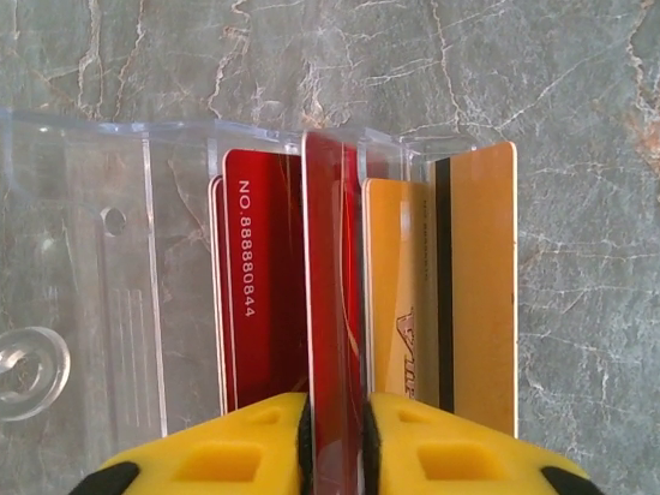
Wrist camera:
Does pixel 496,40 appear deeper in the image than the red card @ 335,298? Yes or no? Yes
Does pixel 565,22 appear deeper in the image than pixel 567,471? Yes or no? Yes
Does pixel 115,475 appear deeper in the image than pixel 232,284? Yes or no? No
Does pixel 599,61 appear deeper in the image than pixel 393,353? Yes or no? Yes
